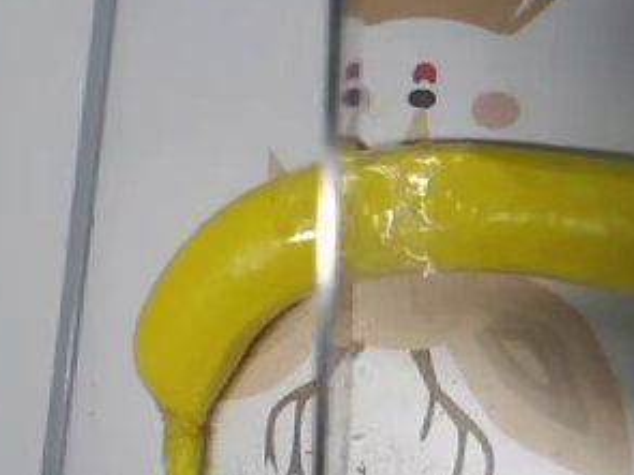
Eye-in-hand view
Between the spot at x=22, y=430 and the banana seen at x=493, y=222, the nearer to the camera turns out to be the banana seen at x=493, y=222.
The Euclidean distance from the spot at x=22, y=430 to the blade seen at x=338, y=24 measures 16.9 cm.
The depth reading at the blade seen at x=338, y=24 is 31.4 cm.
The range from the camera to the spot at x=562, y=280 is 27.2 cm.
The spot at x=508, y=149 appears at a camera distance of 28.2 cm.
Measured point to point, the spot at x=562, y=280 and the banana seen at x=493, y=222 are 2.3 cm apart.
